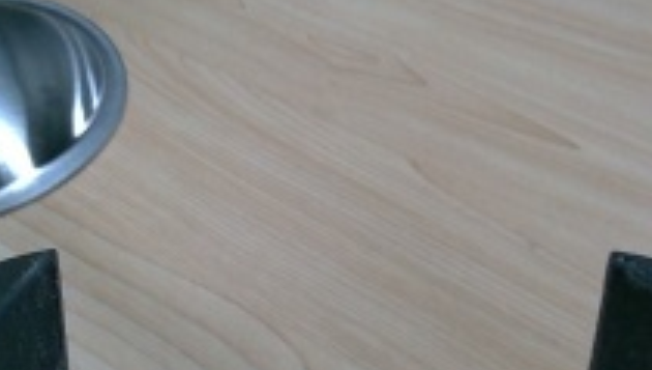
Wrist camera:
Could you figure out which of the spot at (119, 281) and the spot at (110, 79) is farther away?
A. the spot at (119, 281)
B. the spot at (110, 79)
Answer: B.
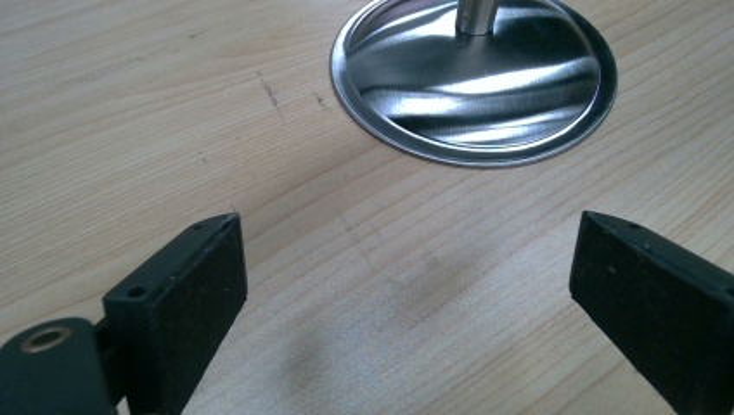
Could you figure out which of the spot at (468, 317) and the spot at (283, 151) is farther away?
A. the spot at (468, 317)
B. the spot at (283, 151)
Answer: B.
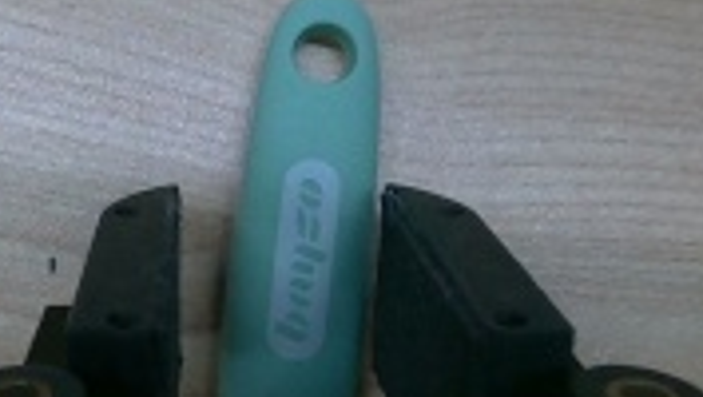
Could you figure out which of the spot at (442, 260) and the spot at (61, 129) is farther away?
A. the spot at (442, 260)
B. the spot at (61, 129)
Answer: B.
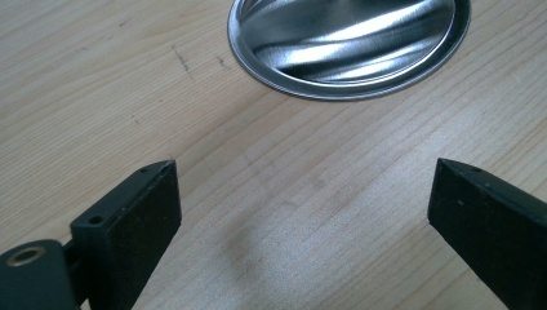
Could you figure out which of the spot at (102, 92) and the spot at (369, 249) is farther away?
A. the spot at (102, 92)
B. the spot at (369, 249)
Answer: A.
